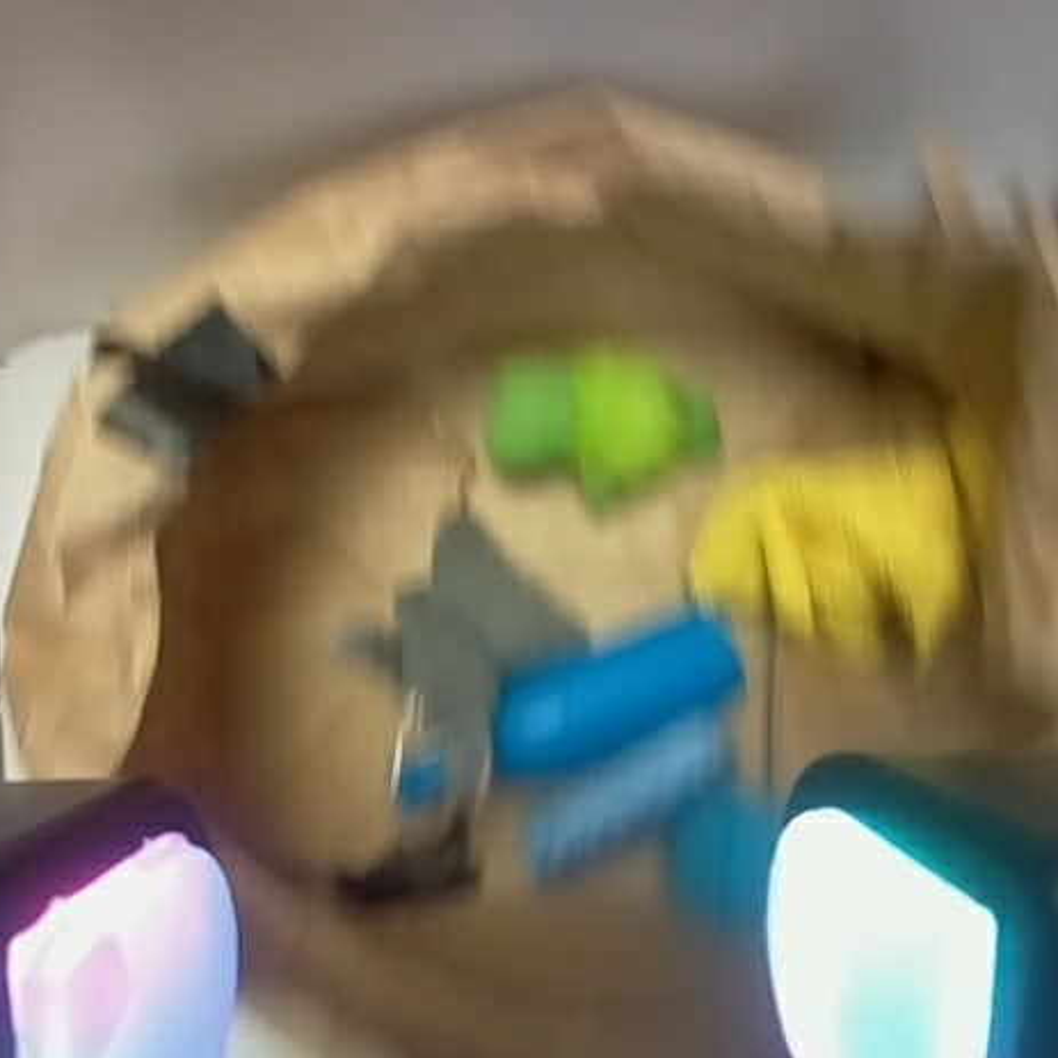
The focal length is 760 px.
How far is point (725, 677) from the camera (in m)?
0.222
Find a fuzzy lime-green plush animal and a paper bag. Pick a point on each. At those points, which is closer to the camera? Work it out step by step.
Fuzzy lime-green plush animal: at (599, 412), depth ≈ 23.0 cm
Paper bag: at (183, 604), depth ≈ 26.2 cm
Comparison: 23.0 < 26.2
Answer: fuzzy lime-green plush animal
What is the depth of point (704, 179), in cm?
16.9
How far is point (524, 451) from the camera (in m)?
0.234
